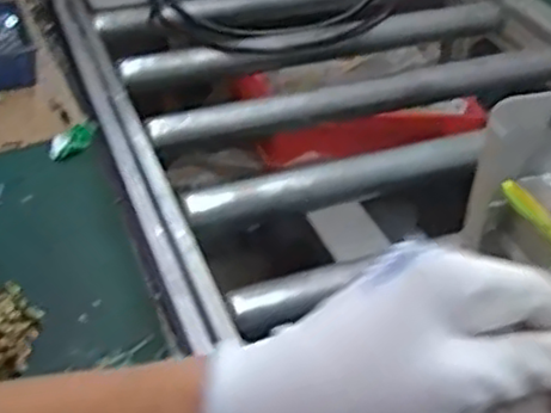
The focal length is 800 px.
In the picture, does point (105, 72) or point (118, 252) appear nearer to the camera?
point (118, 252)

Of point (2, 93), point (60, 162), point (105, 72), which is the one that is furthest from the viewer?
point (105, 72)

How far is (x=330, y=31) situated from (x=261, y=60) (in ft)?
0.363

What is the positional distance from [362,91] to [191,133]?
23.9cm

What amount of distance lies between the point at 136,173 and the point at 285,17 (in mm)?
509

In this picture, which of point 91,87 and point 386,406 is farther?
point 91,87

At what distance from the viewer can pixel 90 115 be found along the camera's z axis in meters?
0.885

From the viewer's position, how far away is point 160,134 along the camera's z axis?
3.063ft

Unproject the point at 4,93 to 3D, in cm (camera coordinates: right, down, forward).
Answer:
(-31.5, -13.1, 91.6)

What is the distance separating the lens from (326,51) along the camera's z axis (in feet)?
3.717

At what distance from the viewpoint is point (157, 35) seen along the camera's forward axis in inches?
46.66

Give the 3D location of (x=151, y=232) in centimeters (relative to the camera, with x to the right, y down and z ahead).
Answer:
(-11.8, 2.4, 76.0)

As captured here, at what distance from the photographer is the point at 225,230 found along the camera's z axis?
838mm

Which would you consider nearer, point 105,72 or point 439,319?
point 439,319

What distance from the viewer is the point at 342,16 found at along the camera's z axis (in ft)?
4.007

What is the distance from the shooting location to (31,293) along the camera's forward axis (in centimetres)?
67.7

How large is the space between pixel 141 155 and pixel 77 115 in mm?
86

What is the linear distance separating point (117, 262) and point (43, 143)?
7.92 inches

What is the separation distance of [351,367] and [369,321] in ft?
0.058

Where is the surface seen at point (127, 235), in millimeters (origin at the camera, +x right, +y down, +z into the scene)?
(-138, 27, 747)

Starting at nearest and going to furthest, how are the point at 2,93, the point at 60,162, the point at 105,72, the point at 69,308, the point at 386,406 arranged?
the point at 386,406
the point at 69,308
the point at 60,162
the point at 2,93
the point at 105,72

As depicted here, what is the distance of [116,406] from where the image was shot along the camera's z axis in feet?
1.080

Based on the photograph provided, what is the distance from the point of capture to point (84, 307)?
0.674m
